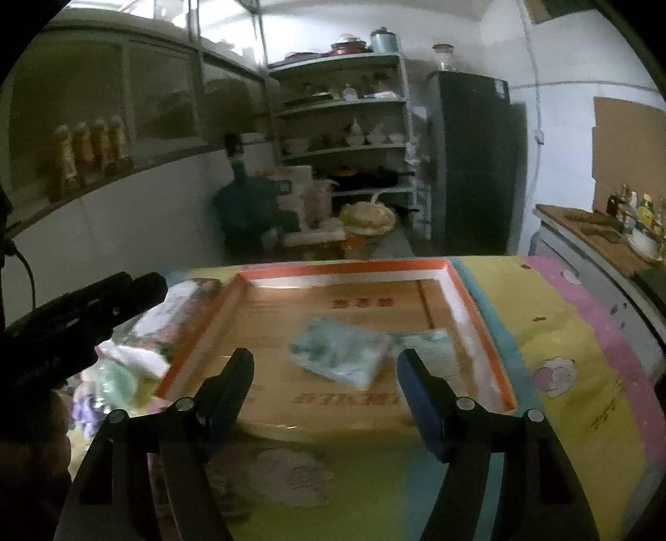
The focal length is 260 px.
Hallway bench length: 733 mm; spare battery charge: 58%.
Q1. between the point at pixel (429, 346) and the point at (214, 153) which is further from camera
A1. The point at (214, 153)

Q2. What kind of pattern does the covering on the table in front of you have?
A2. It has broad bands of colour, including yellow, blue and pink, with cartoon-like pictures on it.

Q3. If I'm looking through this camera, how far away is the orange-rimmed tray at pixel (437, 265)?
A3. 324 mm

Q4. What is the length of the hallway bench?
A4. The hallway bench is 733 mm long.

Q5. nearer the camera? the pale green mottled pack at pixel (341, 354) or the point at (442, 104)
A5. The pale green mottled pack at pixel (341, 354)

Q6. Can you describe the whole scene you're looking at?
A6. You're looking across a table with a colourful cover, where a shallow box with an orange and white rim holds a couple of pale, greenish packs. Your dark gripper fingers reach in from the bottom, and another dark mechanical arm is at the left. Behind the table is a kitchen-like room with loaded shelves, a tall dark fridge, a counter with bottles and a row of windows.

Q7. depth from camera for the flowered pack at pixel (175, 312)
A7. 255 mm

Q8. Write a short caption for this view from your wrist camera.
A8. A robot's gripper reaches towards pale packs in an orange-rimmed box on a colourful table.

